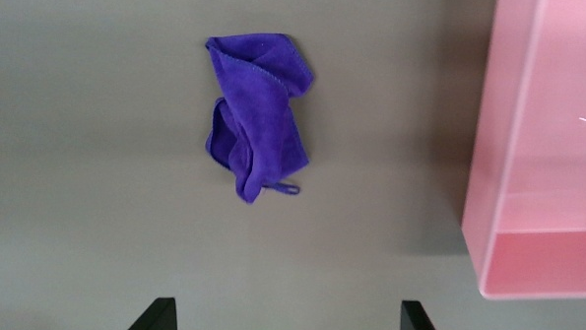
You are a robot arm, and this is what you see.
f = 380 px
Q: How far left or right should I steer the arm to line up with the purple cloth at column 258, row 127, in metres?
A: Left by 0.043 metres
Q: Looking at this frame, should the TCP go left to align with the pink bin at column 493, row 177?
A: No
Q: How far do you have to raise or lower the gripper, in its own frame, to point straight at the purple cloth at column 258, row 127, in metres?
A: Up by 0.076 metres
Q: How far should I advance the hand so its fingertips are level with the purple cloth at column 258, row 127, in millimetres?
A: 204 millimetres
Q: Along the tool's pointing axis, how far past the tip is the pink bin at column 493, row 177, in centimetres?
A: 20.4 centimetres
